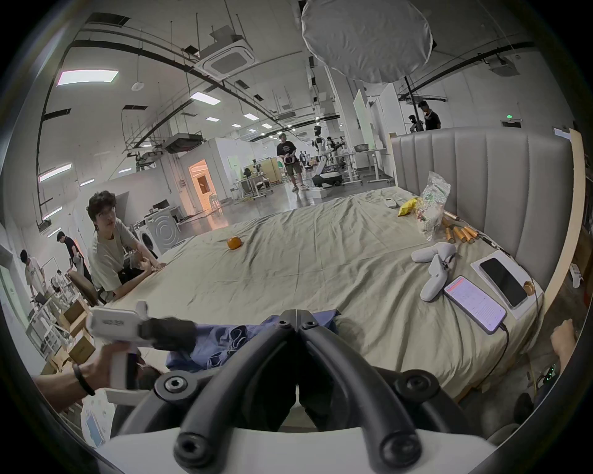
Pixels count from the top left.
What depth would a depth sensor at the camera report for the point at (332, 202)? Reply in plain English. By my estimate, the point at (332, 202) is 44.4 inches from the camera.
Checking: how far is the point at (406, 317) from my camera right now? Reply in plain English. The depth of the point at (406, 317) is 11.3 inches.
Does the point at (284, 196) sit beyond the 90 inches mark from the camera? yep
Is the point at (313, 253) nearer the camera than the point at (337, 210) is? yep
